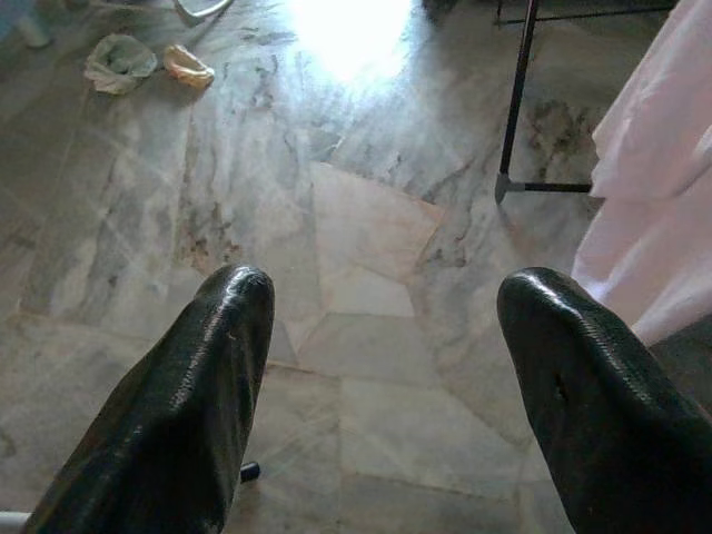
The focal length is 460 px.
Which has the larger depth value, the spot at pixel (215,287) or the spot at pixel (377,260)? spot at pixel (377,260)
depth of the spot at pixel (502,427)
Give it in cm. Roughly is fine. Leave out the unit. 67
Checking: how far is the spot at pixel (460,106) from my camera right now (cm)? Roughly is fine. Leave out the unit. 103
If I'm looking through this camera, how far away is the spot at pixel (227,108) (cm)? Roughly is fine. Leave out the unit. 108
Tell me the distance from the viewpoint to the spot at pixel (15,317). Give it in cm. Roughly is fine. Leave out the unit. 83
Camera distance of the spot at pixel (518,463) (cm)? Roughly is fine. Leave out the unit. 64
